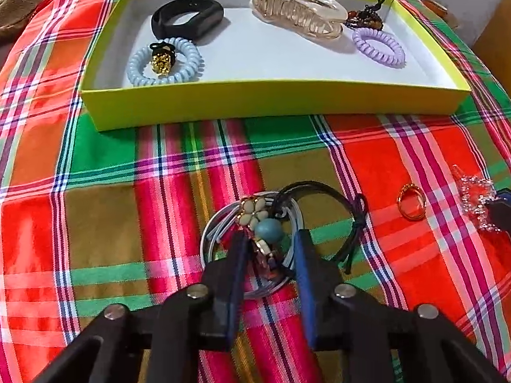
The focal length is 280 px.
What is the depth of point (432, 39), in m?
0.208
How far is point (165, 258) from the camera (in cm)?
11.8
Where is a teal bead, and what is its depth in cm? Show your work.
Location: (269, 230)
Opposite edges: (258, 223), (282, 237)
Span in the image = √((282 - 258)² + (237 - 223)²) = 28 px
Physical span ≈ 1.3 cm
Distance from the camera = focal length · physical span / span in the image = 280 · 1.3 / 28 = 13.0 cm
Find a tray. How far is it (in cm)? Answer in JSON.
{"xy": [262, 69], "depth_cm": 18.8}
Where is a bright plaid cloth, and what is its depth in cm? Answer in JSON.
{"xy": [71, 220], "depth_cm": 11.6}
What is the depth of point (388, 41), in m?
0.235
